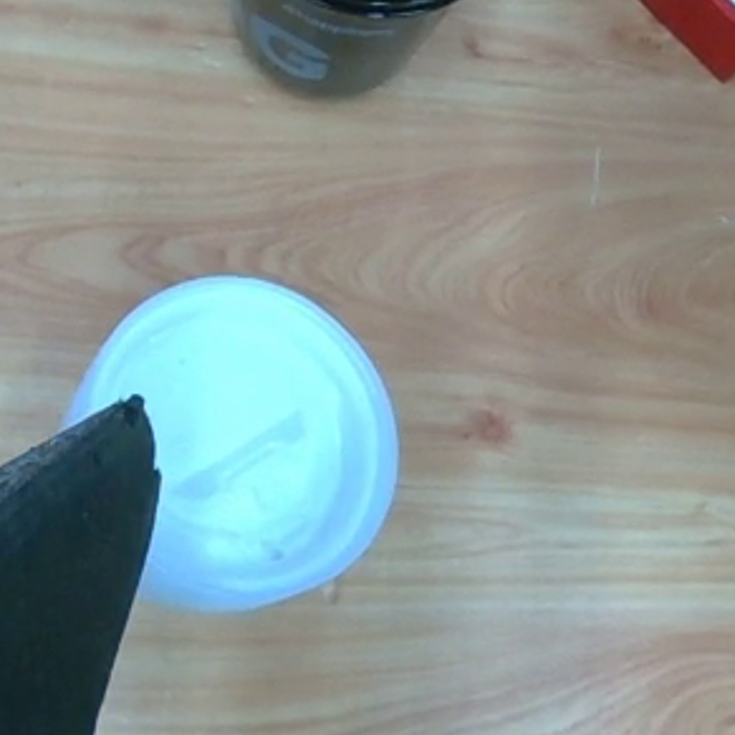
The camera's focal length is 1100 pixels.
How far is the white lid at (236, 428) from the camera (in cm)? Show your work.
Physical span: about 9.1 cm
Endpoints: (174, 288), (307, 589)
Span in the image = sqrt((307 - 174)^2 + (589 - 288)^2) = 329 px
Depth = focal length * physical span / span in the image = 1100 * 9.1 / 329 = 30.4 cm
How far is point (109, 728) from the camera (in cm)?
32.5
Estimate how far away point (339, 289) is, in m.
0.37
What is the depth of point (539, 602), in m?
0.37
